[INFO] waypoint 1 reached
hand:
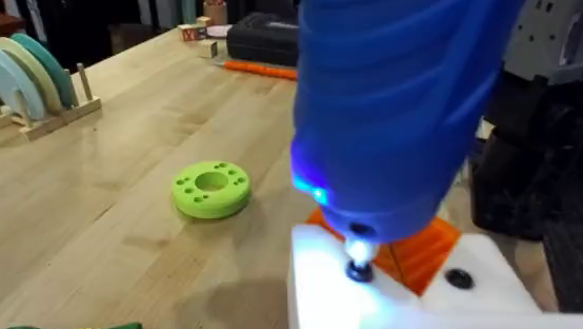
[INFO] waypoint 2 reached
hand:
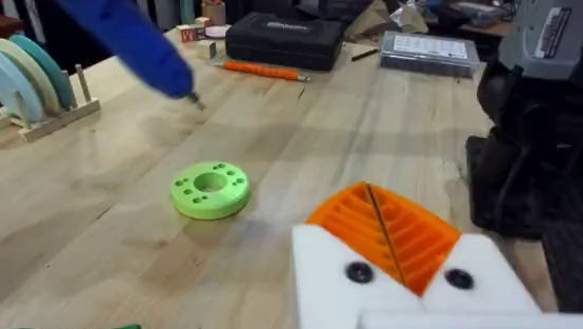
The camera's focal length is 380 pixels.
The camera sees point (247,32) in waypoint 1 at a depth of 797mm.
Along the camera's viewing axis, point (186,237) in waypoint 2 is 387mm out.
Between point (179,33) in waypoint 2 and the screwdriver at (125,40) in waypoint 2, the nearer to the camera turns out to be the screwdriver at (125,40) in waypoint 2.
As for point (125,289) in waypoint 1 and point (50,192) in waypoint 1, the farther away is point (50,192) in waypoint 1.
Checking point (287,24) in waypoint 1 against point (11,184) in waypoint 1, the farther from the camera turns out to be point (287,24) in waypoint 1.
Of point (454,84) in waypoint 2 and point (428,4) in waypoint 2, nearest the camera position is point (454,84) in waypoint 2.
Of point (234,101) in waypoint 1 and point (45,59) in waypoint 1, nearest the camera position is point (45,59) in waypoint 1.
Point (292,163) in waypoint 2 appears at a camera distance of 508mm.
